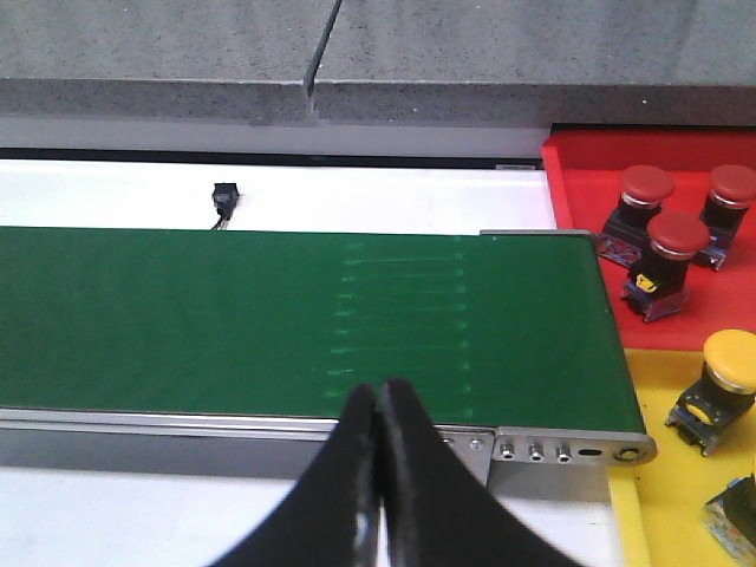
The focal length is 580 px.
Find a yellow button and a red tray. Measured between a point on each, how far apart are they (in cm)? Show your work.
Yellow button: at (730, 357), depth ~ 31.6 cm
Red tray: at (590, 177), depth ~ 55.2 cm
Offset across the image ~ 13.5 cm
Depth offset = 55.2 - 31.6 = 23.6 cm
Straight-line distance = sqrt(offset across the image**2 + depth offset**2) = sqrt(13.5**2 + 23.6**2) = 27.2 cm
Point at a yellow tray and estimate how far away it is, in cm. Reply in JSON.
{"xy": [663, 474], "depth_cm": 35.1}
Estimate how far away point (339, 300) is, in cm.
36.7
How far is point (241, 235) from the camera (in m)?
0.412
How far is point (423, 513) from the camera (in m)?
0.070
